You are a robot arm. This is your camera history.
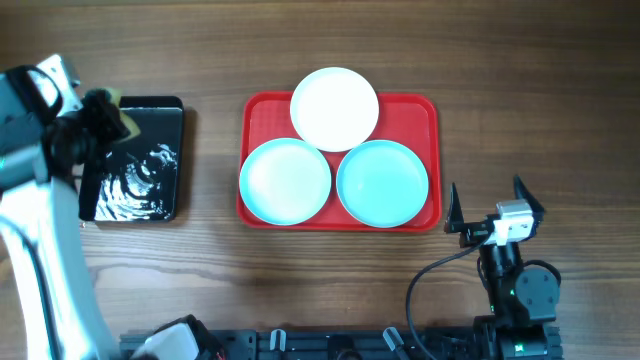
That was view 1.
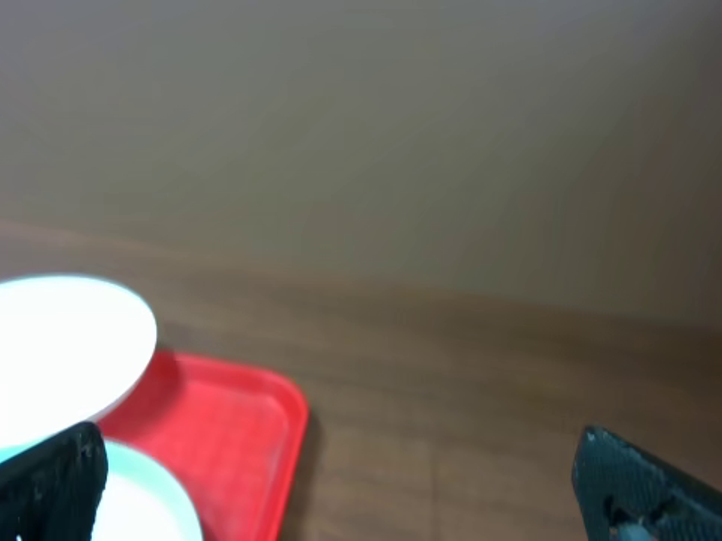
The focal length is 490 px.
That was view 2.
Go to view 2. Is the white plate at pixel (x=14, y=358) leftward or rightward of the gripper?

Left.

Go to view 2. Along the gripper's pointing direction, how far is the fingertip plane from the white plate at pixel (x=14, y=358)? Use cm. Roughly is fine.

About 25 cm, forward only.

